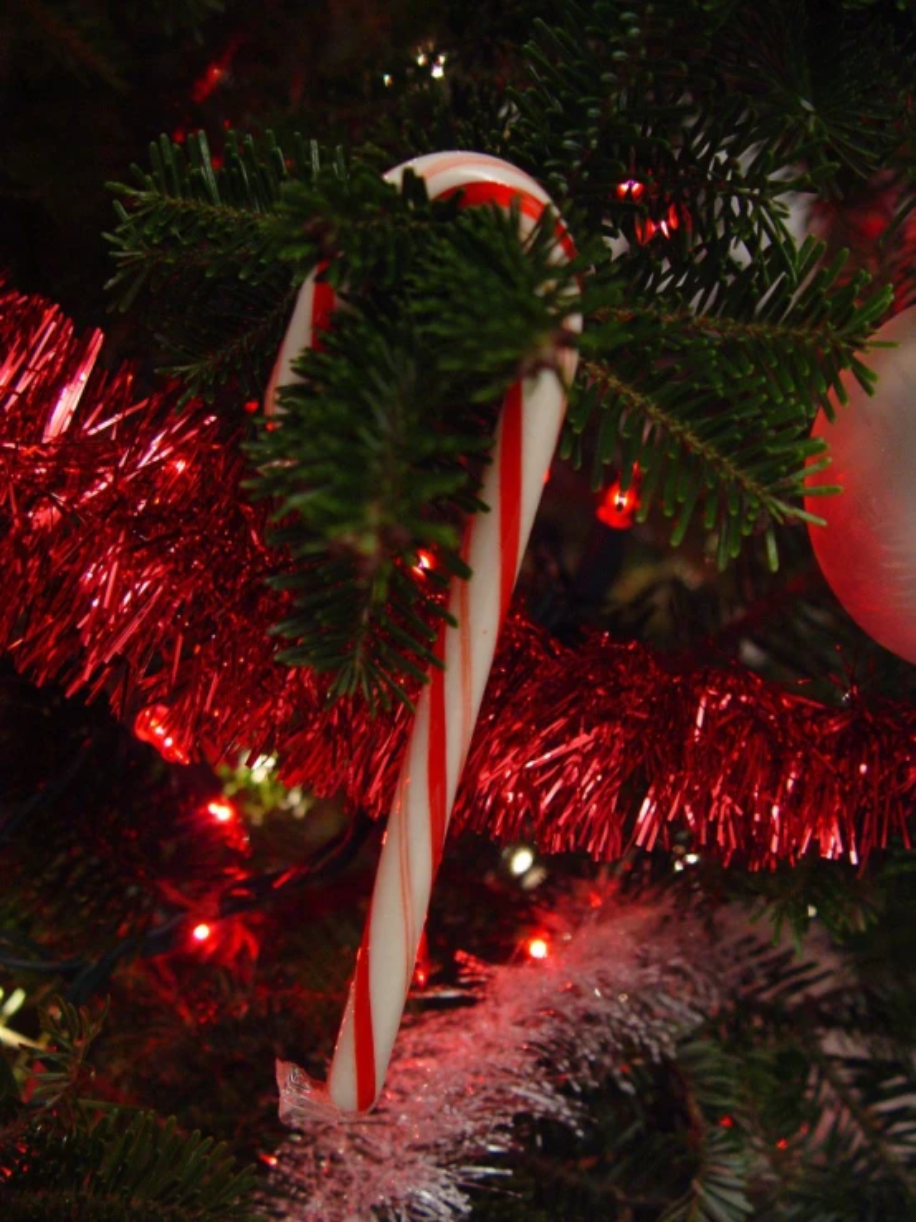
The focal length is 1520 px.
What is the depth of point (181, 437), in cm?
26.4
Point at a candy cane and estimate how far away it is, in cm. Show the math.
Pixel: (452, 649)
Endpoints: (359, 1112), (511, 166)
Span in pixels = √((511 − 359)² + (1112 − 166)²) = 958 px
Real span ≈ 15.0 cm
Distance from the camera = focal length × real span ÷ span in pixels = 1520 × 15.0 ÷ 958 = 23.8 cm
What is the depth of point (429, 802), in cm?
24.2
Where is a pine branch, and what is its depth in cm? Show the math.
Pixel: (400, 440)
Endpoints: (318, 668), (486, 212)
Span in pixels = √((486 − 318)² + (668 − 212)²) = 486 px
Real span ≈ 6.3 cm
Distance from the camera = focal length × real span ÷ span in pixels = 1520 × 6.3 ÷ 486 = 19.7 cm
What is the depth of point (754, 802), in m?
0.287
